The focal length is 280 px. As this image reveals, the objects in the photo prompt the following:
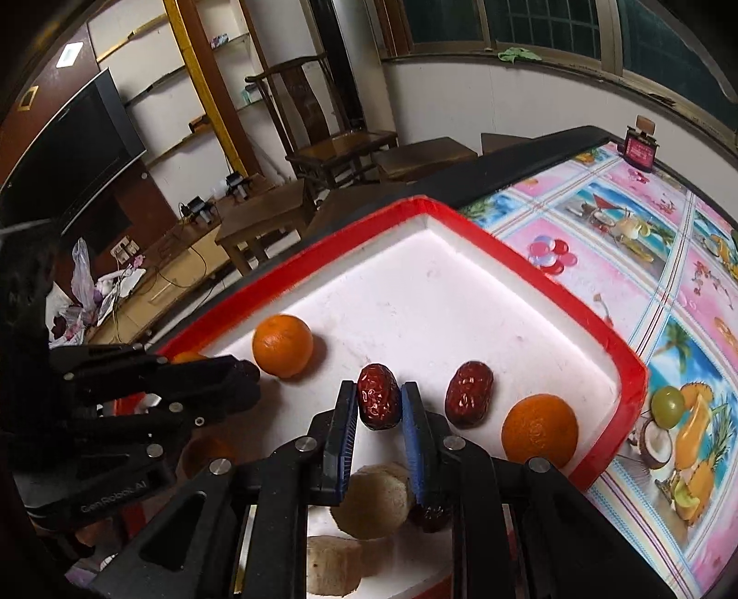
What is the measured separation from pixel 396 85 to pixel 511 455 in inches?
79.65

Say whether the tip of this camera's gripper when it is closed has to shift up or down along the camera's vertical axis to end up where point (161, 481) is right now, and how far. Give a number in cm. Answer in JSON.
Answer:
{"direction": "down", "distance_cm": 2.4}

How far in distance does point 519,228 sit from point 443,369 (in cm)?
14.6

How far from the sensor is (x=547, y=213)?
21.5 cm

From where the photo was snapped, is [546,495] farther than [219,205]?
No

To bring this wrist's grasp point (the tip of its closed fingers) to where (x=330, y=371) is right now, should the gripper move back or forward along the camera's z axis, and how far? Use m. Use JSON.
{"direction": "forward", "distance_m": 0.032}

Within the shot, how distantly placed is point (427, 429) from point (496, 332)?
0.09 metres

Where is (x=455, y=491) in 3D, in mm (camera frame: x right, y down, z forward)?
(21, 47, 64)

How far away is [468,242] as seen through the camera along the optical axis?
182mm

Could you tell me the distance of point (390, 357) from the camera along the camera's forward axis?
16.0cm

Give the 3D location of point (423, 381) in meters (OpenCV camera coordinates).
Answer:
(0.025, 0.034, 0.147)

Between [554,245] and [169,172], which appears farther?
[169,172]

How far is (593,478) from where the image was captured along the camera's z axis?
0.08 metres

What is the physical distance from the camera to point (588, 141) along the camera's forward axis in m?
0.31

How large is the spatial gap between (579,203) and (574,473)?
254mm

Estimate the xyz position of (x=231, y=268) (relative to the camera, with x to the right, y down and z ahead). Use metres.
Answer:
(-0.856, -0.284, 1.499)

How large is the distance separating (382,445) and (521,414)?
0.222 feet

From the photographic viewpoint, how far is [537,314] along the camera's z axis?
150 millimetres

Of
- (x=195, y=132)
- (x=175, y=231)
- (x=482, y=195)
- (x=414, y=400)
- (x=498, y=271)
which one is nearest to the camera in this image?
(x=414, y=400)

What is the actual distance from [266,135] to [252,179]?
0.31 m

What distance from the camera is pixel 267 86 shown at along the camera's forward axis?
103.5 centimetres

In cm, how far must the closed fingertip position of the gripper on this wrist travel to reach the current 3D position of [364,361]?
3.5

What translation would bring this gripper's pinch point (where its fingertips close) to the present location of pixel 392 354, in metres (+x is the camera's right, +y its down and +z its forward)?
(0.008, -0.015, 0.031)

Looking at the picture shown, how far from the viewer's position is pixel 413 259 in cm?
20.4

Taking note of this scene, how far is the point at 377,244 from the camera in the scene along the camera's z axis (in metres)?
0.21

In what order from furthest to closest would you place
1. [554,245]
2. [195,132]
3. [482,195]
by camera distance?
[195,132], [482,195], [554,245]

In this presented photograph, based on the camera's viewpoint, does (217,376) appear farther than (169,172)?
No
